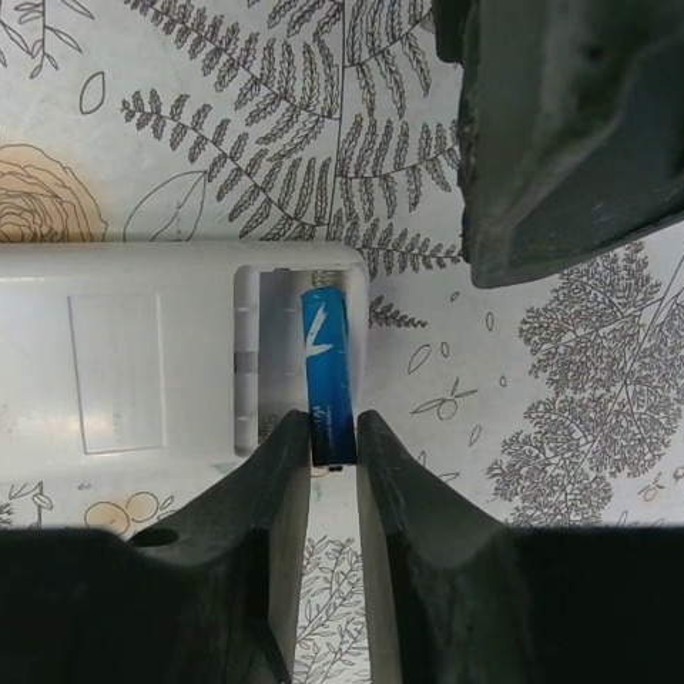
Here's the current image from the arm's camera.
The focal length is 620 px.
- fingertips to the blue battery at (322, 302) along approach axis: 1.7 centimetres
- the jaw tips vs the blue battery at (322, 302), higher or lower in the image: lower
